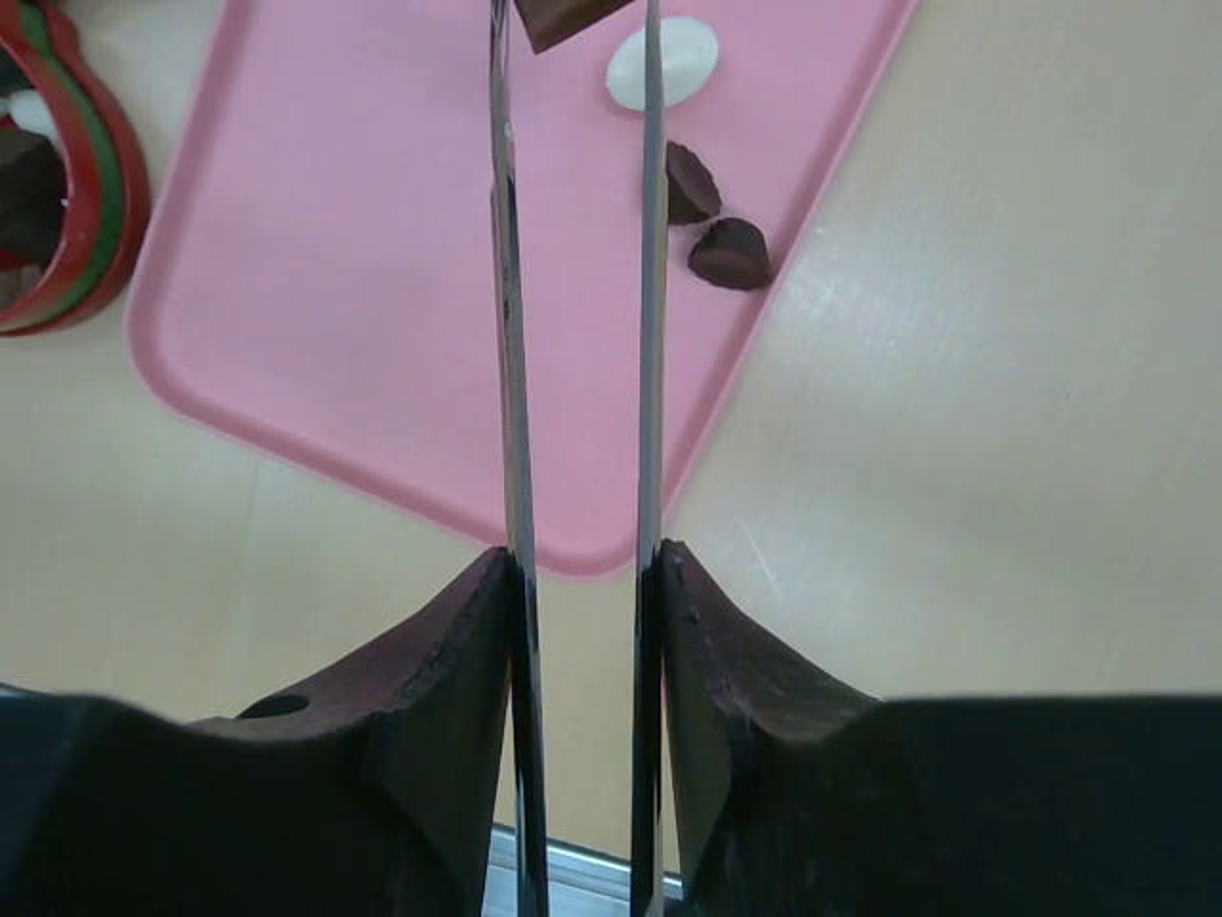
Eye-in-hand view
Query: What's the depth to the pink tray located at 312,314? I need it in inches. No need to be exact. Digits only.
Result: 11
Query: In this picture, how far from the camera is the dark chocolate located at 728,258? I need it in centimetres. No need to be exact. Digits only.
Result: 27
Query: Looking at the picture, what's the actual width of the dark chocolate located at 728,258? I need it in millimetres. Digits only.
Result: 27
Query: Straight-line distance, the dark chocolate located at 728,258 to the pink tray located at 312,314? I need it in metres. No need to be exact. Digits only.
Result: 0.16
